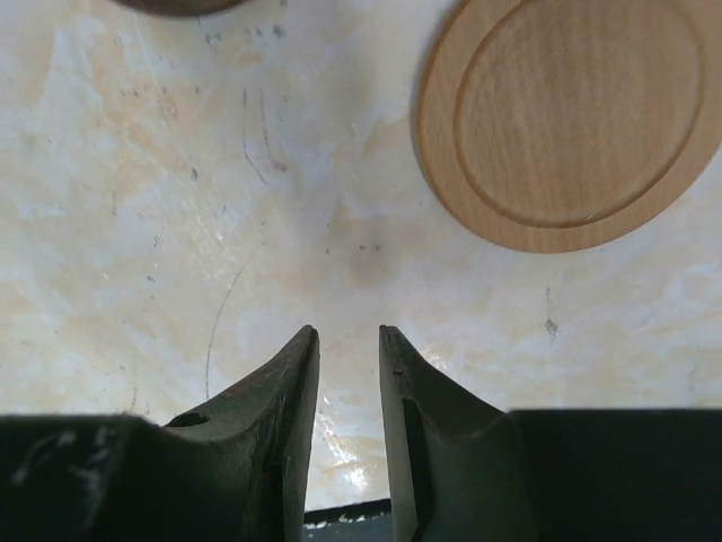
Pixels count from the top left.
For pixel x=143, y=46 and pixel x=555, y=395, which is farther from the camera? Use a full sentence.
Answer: Between pixel x=143, y=46 and pixel x=555, y=395, the object deeper in the scene is pixel x=555, y=395.
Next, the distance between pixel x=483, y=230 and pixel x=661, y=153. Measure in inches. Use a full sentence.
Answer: From pixel x=483, y=230 to pixel x=661, y=153 it is 2.2 inches.
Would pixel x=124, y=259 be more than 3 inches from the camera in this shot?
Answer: Yep.
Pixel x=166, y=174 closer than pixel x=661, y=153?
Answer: Nope.
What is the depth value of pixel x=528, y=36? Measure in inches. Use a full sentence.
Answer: From the lens, pixel x=528, y=36 is about 4.7 inches away.
